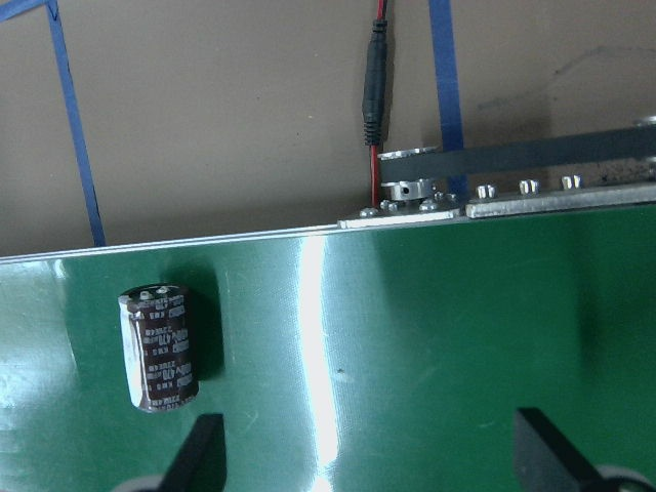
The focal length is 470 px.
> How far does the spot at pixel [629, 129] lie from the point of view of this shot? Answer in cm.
It's roughly 15.1 centimetres from the lens.
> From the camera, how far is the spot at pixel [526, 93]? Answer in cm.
Estimated at 21.8 centimetres.
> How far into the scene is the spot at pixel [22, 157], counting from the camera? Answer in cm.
Depth: 34.0 centimetres.
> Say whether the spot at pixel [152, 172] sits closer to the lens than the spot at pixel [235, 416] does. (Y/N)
N
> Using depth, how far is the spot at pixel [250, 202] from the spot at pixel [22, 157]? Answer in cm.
Roughly 19.0 centimetres in a straight line.
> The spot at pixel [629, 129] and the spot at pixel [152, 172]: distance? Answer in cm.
Somewhere around 25.8 centimetres.
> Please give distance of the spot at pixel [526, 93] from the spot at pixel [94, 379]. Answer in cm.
My estimate is 26.7 centimetres.
